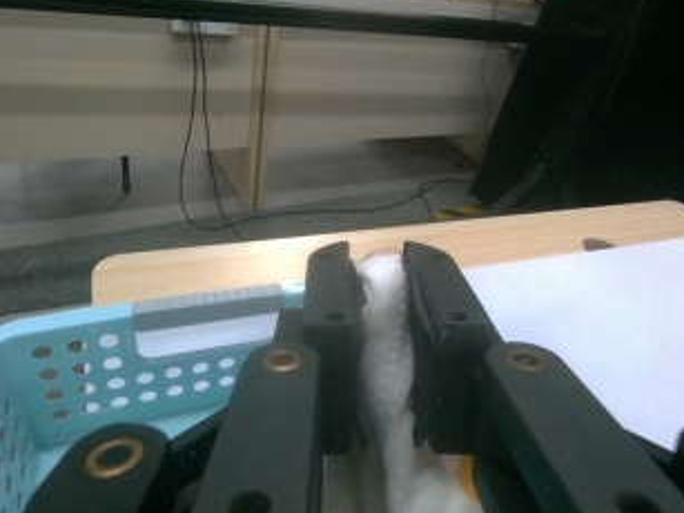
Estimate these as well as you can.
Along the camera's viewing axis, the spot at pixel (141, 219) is 1.49 m out.
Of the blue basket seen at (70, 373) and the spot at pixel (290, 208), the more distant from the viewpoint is the spot at pixel (290, 208).
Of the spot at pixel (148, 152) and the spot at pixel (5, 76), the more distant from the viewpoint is the spot at pixel (148, 152).
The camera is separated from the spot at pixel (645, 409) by 0.36 m.
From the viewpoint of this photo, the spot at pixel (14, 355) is 0.23 m away.
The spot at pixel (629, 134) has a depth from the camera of 1.37 m.
